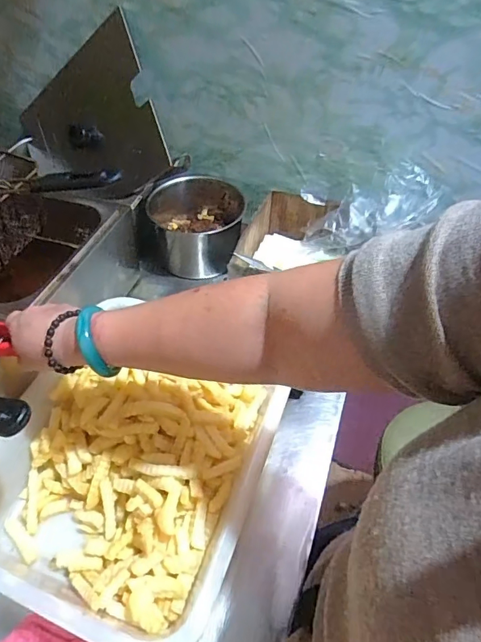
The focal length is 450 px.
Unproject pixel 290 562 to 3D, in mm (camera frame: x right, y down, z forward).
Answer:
(49, 265, 506)

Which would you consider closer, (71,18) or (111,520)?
(111,520)

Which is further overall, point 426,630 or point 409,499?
point 409,499

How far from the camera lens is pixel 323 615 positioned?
351 mm

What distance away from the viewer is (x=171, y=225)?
880 millimetres

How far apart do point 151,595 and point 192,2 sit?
2.550 ft

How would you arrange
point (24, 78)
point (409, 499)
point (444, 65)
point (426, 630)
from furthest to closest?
point (24, 78) → point (444, 65) → point (409, 499) → point (426, 630)

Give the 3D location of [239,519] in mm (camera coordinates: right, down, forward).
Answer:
(-7, 209, 477)

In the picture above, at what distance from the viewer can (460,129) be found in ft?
2.19

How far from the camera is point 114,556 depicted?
0.46 m

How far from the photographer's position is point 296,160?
781 mm

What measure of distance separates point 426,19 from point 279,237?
373 millimetres

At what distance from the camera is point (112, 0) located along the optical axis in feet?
2.26

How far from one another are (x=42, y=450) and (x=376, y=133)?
25.79 inches

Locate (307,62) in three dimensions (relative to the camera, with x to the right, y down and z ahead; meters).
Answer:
(0.090, -0.379, 0.670)

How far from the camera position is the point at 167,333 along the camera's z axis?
0.36 meters

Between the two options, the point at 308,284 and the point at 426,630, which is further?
the point at 308,284

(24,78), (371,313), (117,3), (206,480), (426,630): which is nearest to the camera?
(426,630)

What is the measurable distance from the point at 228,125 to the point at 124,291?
0.34 m

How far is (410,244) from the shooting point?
26.8cm

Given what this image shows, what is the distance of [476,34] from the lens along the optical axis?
598 mm

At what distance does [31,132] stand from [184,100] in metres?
0.33
